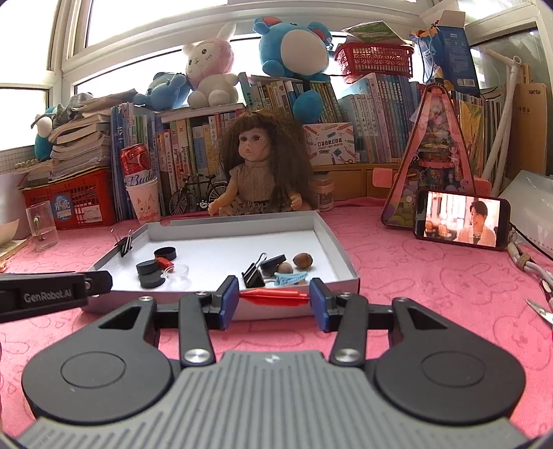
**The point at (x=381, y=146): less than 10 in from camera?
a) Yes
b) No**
b

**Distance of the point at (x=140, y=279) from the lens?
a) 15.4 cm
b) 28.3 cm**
b

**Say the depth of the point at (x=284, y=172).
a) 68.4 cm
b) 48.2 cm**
b

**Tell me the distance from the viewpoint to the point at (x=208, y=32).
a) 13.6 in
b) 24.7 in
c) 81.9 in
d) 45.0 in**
b

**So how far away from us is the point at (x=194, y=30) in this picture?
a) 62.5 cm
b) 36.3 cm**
a

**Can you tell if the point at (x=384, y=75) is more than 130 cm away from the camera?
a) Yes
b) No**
b

